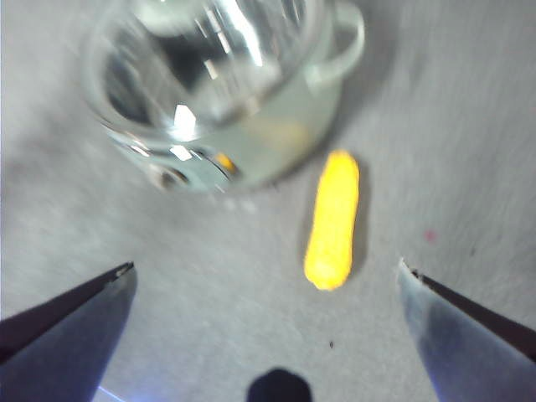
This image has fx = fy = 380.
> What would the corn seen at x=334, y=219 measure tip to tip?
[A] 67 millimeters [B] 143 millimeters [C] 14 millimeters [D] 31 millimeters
[B]
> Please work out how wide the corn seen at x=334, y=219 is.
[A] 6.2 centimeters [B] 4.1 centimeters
[B]
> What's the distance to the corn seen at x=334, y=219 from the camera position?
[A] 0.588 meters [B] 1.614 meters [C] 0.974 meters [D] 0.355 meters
[D]
